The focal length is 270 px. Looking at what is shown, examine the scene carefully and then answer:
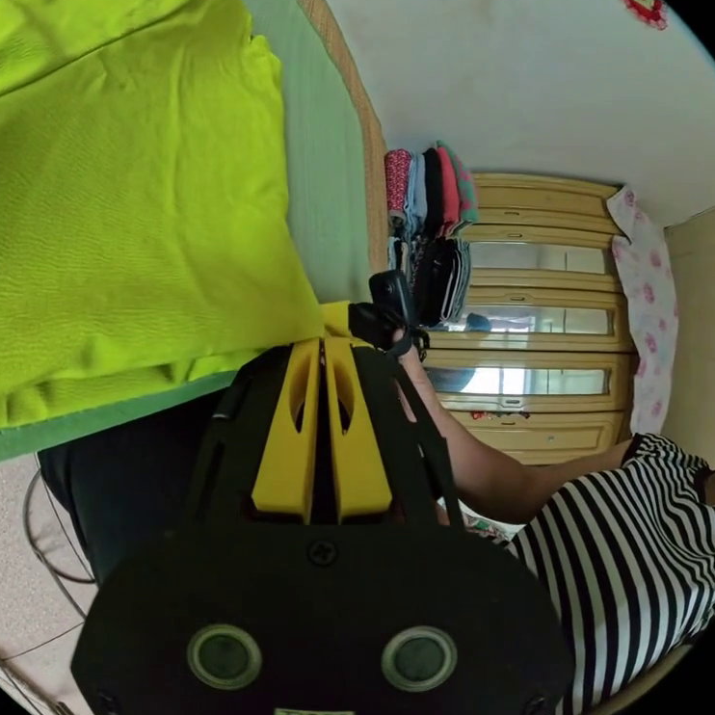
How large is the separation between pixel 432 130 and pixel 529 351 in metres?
1.35

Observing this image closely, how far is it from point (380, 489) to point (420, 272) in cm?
122.7

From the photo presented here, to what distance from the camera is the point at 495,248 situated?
1.44 m

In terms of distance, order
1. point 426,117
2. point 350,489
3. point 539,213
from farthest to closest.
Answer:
point 539,213, point 426,117, point 350,489

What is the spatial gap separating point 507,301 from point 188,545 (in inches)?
69.59

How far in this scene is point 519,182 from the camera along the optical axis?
1290mm

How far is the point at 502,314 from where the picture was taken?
4.984 ft

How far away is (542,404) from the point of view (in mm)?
1601

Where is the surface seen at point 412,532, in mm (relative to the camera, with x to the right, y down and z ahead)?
(13, 38, 53)

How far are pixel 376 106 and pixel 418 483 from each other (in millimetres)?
1405

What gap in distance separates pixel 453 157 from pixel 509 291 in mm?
818

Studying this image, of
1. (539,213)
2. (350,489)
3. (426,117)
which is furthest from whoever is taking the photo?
(539,213)

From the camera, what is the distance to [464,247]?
45.93 inches

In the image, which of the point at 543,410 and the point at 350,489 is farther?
the point at 543,410

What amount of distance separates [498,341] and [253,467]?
5.719 ft

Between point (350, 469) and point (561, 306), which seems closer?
point (350, 469)

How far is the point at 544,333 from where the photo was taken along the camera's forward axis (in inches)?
57.45

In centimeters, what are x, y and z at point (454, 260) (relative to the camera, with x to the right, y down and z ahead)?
(44.3, -42.7, 114.0)

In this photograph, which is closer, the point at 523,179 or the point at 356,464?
the point at 356,464

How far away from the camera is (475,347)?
1589mm

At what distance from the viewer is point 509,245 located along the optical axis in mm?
1411

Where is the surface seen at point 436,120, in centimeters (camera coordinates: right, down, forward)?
(41.2, -109.7, 96.0)

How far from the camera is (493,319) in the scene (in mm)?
1540
